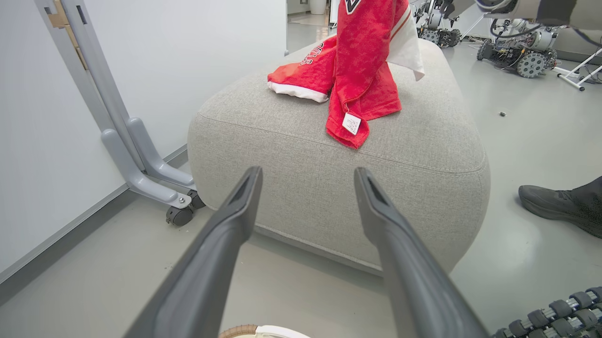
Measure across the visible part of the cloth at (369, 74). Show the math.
Actual size: about 17.3 cm
Endpoints: (331, 37), (401, 105)
Apparent size = sqrt((401 - 331)^2 + (105 - 37)^2) = 98 px
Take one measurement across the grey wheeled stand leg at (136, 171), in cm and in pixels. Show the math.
Actual size: about 29.8 cm
Endpoints: (103, 142), (190, 219)
Apparent size = sqrt((190 - 103)^2 + (219 - 142)^2) = 116 px
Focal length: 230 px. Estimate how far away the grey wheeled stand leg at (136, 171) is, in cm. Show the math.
Distance from the camera = focal length * actual size / apparent size = 230 * 29.8 / 116 = 59.1 cm
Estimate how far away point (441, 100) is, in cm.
43.5
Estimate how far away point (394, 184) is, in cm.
34.1
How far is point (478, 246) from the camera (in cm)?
60.0
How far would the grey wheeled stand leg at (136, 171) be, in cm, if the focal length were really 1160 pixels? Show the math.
Distance from the camera = focal length * actual size / apparent size = 1160 * 29.8 / 116 = 298.0 cm
